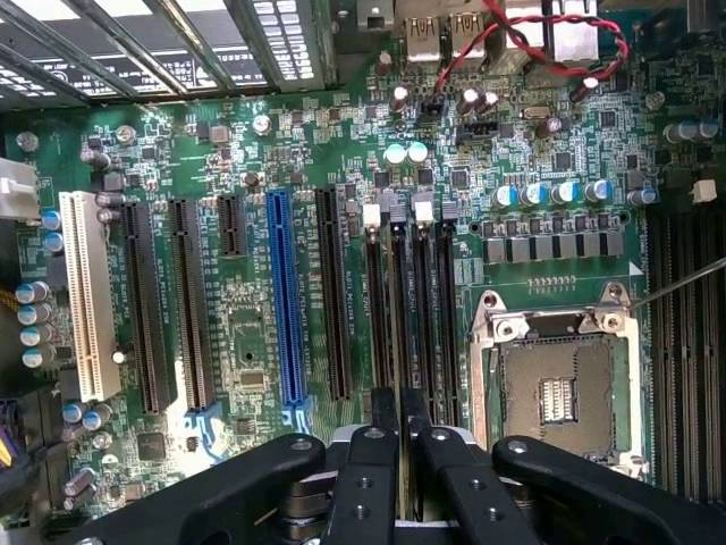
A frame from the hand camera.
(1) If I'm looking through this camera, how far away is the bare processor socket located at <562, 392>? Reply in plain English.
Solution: Estimated at 20.0 cm.
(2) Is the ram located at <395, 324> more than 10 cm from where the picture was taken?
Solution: yes
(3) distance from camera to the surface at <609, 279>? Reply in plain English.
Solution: Around 19.8 cm.
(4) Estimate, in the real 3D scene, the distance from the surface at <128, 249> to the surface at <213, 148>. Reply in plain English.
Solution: It's about 5.6 cm.
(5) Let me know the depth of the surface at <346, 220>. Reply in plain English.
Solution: Somewhere near 19.5 cm.
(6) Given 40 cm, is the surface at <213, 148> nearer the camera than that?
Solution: yes
